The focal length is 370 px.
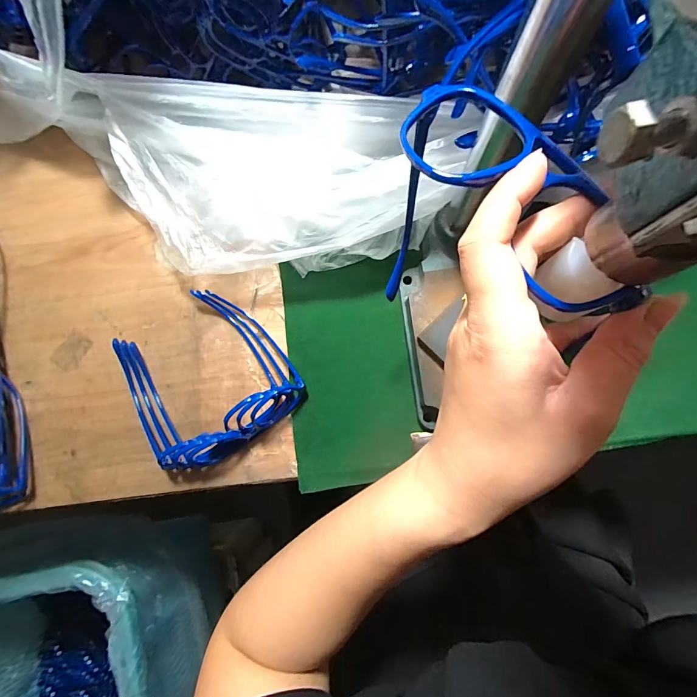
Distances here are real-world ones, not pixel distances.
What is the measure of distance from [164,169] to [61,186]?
161 millimetres

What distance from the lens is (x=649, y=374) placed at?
325mm

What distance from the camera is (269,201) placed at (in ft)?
1.070

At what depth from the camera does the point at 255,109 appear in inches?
12.47

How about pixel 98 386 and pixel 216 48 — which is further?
pixel 98 386

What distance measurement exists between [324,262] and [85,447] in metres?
0.290

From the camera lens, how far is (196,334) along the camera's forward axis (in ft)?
1.201

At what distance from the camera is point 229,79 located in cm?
36.2

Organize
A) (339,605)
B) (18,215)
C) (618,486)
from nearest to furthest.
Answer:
(339,605) < (18,215) < (618,486)

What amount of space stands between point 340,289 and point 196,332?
0.489ft

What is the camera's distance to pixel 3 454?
35.0cm

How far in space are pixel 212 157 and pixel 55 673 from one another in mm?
981

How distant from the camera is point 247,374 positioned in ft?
1.167

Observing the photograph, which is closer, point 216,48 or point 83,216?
point 216,48

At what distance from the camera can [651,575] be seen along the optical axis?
104.2 cm

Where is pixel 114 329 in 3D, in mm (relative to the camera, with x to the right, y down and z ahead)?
(-236, -19, 375)

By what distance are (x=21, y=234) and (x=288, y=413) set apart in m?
0.358

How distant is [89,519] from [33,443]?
0.256 m

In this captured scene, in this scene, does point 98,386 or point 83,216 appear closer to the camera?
point 98,386

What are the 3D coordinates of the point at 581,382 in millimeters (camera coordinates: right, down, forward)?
(83, 12, 133)

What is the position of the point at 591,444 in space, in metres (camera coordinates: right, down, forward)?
(0.087, 0.034, 0.133)

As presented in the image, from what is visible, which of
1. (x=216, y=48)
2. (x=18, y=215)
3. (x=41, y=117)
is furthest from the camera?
(x=18, y=215)

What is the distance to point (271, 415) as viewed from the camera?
344 mm
